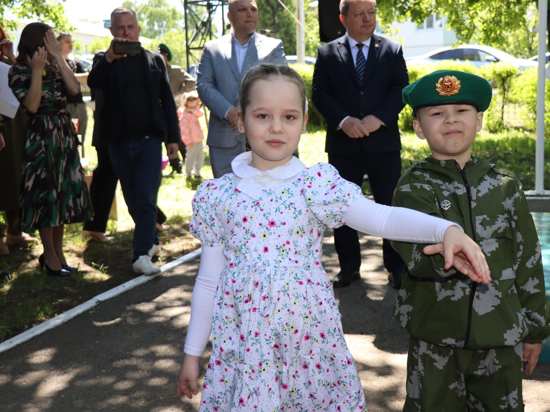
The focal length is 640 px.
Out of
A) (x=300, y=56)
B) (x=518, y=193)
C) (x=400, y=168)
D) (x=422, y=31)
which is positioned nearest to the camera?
(x=518, y=193)

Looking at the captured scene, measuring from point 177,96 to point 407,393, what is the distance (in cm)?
1288

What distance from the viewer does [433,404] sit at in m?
2.54

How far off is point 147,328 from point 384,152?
7.97ft

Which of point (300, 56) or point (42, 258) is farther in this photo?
point (300, 56)

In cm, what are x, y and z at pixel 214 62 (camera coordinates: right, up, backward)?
(-52, 123, -553)

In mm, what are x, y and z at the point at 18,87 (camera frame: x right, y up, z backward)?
(-2374, 1099, -6040)

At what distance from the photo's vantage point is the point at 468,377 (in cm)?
257

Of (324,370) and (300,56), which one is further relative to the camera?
(300,56)

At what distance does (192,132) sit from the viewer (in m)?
11.5

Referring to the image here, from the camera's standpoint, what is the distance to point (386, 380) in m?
3.99

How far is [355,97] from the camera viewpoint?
5.53 meters

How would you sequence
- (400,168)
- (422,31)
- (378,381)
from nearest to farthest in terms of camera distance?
(378,381) → (400,168) → (422,31)

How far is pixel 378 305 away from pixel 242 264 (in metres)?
3.16

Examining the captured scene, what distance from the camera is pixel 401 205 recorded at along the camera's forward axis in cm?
254

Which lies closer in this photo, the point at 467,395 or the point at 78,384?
the point at 467,395

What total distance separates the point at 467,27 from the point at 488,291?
15.6m

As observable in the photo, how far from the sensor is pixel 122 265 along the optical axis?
6.73m

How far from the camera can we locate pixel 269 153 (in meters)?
2.33

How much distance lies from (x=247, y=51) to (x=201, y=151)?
610cm

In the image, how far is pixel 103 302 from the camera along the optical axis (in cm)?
564

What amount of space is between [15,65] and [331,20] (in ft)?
14.6

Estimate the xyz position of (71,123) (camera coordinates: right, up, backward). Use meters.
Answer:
(-2.02, 0.82, -6.45)
